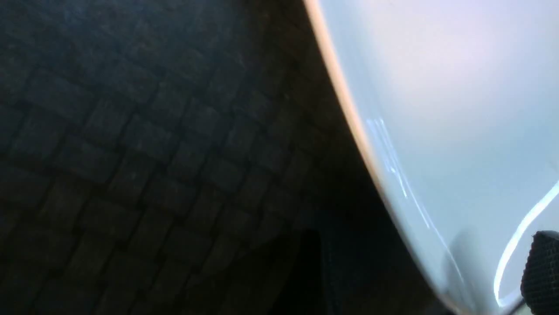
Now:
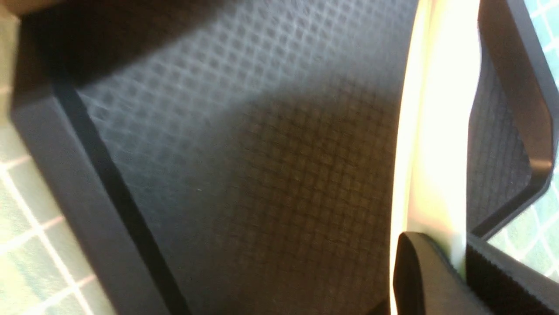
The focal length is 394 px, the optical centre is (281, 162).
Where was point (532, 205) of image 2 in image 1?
out of view
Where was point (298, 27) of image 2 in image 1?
out of view
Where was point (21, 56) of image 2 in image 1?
out of view
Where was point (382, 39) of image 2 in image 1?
out of view
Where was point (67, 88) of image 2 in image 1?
out of view
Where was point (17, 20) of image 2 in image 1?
out of view
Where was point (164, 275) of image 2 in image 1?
out of view
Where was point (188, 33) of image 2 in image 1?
out of view
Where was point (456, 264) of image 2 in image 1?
on the gripper
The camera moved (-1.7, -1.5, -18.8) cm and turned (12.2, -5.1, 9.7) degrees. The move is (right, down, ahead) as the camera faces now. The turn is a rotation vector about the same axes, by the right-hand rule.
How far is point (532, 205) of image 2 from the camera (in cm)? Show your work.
Same point in image 1: out of view, so can't triangulate
Depth ≈ 39.1 cm
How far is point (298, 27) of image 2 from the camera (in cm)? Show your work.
Same point in image 1: out of view, so can't triangulate
Depth ≈ 29.3 cm
